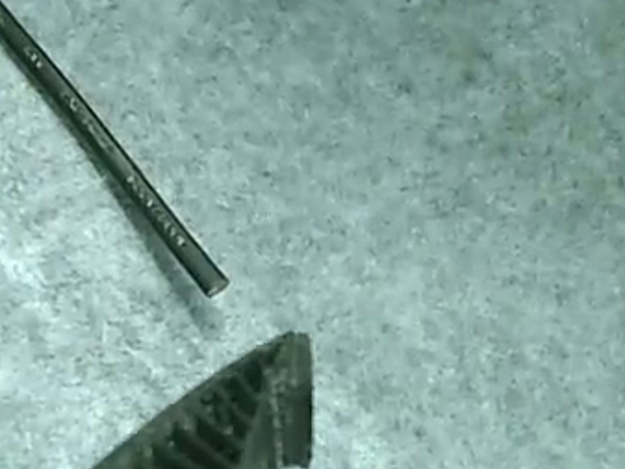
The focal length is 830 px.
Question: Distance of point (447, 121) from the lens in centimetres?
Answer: 18.7

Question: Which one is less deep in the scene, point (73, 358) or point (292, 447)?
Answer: point (292, 447)

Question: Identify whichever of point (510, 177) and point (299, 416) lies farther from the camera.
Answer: point (510, 177)

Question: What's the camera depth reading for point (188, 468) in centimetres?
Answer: 9.7

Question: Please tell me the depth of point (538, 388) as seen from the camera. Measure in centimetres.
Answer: 17.2

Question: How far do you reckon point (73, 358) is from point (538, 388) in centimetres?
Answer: 9.5

